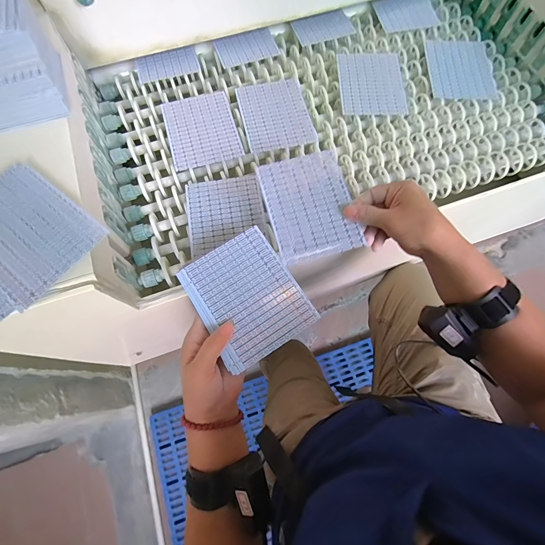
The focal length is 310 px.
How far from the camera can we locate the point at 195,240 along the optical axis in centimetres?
40.0

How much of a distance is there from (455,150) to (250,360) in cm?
43.5

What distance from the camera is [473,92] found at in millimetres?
493

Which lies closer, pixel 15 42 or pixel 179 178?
pixel 15 42

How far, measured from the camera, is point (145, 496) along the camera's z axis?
1120mm

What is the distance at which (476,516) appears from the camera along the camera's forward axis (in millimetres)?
192

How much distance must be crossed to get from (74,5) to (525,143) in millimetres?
683

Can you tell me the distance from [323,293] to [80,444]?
3.634 feet

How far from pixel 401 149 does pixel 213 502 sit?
520 mm

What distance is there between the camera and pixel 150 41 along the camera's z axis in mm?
493

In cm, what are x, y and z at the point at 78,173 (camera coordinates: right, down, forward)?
(-20.9, -10.7, 33.2)

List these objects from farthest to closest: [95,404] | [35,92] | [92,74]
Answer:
[95,404] > [92,74] > [35,92]

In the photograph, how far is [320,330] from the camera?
1309mm

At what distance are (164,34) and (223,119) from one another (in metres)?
0.18

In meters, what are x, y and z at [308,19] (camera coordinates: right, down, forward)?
(0.064, -0.454, 0.553)

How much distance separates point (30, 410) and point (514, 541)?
857 millimetres

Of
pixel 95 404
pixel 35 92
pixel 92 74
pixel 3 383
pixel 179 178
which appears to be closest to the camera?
pixel 35 92

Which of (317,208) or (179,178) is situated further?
(179,178)

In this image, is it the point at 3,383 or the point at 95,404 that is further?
the point at 95,404

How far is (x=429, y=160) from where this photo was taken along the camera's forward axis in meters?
0.46

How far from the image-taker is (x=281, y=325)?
1.106 ft

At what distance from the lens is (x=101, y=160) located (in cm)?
42.5

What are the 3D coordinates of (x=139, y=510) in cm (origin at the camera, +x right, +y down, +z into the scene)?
(-47.5, 85.2, 110.5)
